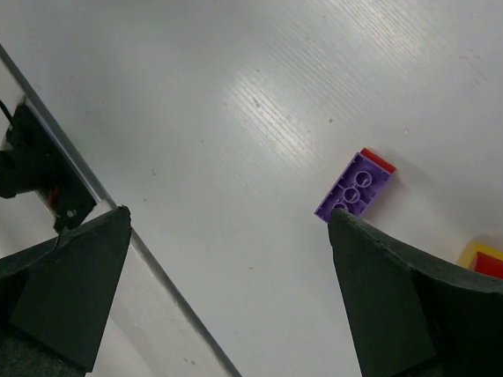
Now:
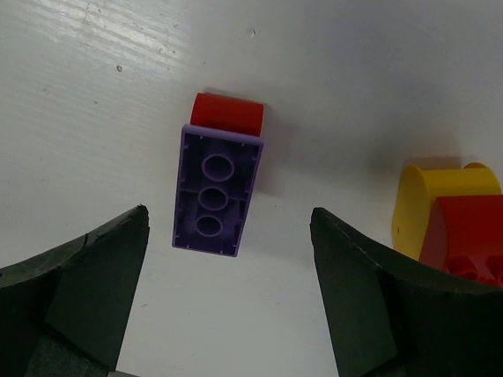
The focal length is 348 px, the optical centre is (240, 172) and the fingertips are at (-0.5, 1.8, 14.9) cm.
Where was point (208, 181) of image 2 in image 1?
[353, 184]
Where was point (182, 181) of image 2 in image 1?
[341, 178]
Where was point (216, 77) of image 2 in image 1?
[377, 144]
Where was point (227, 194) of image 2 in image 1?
[360, 195]
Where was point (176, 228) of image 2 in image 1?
[322, 203]
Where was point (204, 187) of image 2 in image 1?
[349, 187]
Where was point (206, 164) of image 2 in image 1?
[358, 175]
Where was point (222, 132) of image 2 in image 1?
[374, 162]
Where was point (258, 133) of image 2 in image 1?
[391, 172]
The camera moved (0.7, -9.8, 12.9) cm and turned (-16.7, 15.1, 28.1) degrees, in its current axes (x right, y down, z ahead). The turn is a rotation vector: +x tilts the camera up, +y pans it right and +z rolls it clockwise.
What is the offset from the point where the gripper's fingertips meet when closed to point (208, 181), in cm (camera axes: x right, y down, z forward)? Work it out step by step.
Match in image 1: (353, 184)
Lens distortion: small
Corrected for the turn = (353, 184) rotated by (16.7, -15.1, -28.1) degrees = (231, 52)
Disparity in y = 52 - 181 = -129 px
Pixels from centre = 52 - 172 = -120 px
Depth = (focal length * move down - pixels from centre * move ahead) / disparity = (348 * (-9.8) - (-120) * 12.9) / (-129) = (-3410.4 - (-1548)) / (-129) = -1862.4 / (-129) = 14.4 cm
Right of the camera = (x - centre x) * depth / focal length = (208 - 240) * 14.4 / 348 = -1.3 cm
Down from the camera = (y - centre y) * depth / focal length = (181 - 172) * 14.4 / 348 = 0.4 cm
Offset = (right, down, depth) - fingertips = (-1.3, 0.4, 14.4) - (-0.5, 1.8, 14.9) = (-0.8, -1.4, -0.5) cm
Between the fingers? maybe
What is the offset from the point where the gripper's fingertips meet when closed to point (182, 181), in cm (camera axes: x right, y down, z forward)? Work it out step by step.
Match in image 1: (341, 178)
Lens distortion: small
Corrected for the turn = (341, 178) rotated by (16.7, -15.1, -28.1) degrees = (218, 52)
Disparity in y = 52 - 181 = -129 px
Pixels from centre = 52 - 172 = -120 px
Depth = (focal length * move down - pixels from centre * move ahead) / disparity = (348 * (-9.8) - (-120) * 12.9) / (-129) = (-3410.4 - (-1548)) / (-129) = -1862.4 / (-129) = 14.4 cm
Right of the camera = (x - centre x) * depth / focal length = (182 - 240) * 14.4 / 348 = -2.4 cm
Down from the camera = (y - centre y) * depth / focal length = (181 - 172) * 14.4 / 348 = 0.4 cm
Offset = (right, down, depth) - fingertips = (-2.4, 0.4, 14.4) - (-0.5, 1.8, 14.9) = (-1.9, -1.4, -0.5) cm
Between the fingers? maybe
